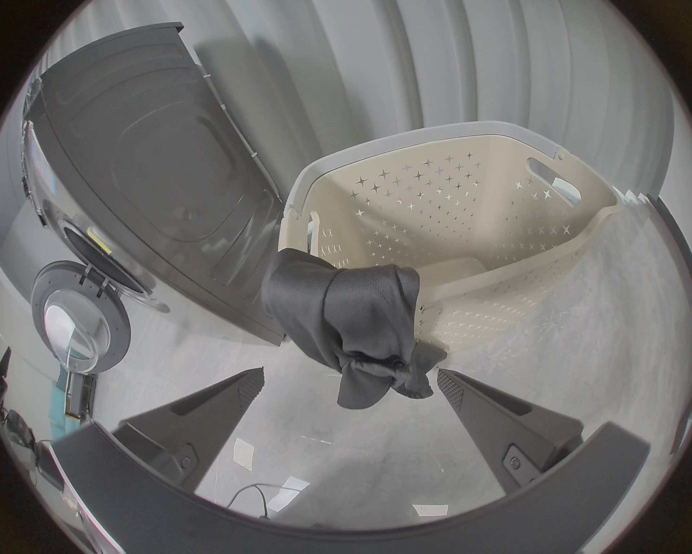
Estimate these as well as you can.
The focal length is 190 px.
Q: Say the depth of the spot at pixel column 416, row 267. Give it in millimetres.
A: 505 mm
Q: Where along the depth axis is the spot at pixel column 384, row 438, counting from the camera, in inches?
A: 12.1 in
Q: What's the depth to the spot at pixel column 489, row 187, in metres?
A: 0.295 m
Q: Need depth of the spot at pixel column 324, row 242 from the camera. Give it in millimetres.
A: 284 mm
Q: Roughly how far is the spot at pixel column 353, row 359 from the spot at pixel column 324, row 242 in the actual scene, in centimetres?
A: 18.0 cm
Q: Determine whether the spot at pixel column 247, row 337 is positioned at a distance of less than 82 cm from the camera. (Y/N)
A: Y
